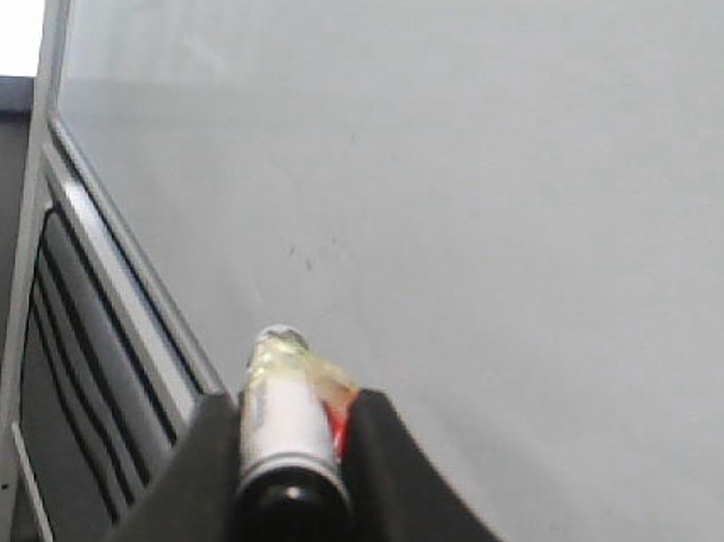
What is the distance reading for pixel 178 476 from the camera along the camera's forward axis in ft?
0.291

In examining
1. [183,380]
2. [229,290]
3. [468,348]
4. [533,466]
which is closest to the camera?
[533,466]

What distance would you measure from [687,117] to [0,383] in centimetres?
99.4

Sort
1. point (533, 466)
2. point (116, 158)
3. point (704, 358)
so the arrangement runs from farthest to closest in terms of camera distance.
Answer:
point (116, 158) → point (533, 466) → point (704, 358)

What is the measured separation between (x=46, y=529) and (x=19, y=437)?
14.9cm

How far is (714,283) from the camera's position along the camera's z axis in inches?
9.79

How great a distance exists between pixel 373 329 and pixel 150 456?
31.2cm

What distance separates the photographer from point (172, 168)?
22.49 inches

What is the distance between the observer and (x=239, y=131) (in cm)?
48.4

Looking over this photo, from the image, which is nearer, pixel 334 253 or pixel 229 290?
pixel 334 253

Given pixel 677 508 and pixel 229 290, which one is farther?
pixel 229 290

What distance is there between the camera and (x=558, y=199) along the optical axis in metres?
0.293

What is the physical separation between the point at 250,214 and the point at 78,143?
348 millimetres

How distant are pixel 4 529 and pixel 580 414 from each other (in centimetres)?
107.2

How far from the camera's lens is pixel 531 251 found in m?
0.304

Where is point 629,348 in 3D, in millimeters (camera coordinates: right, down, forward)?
(85, 24, 275)

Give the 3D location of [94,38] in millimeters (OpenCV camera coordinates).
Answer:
(-232, -202, 698)

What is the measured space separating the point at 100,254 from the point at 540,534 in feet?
1.597

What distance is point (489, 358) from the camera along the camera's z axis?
1.068ft

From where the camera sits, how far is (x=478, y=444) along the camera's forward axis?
1.098ft

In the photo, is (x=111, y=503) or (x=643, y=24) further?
(x=111, y=503)

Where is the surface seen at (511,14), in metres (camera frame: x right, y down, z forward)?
(0.054, -0.093, 0.303)

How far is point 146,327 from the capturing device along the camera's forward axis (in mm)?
624
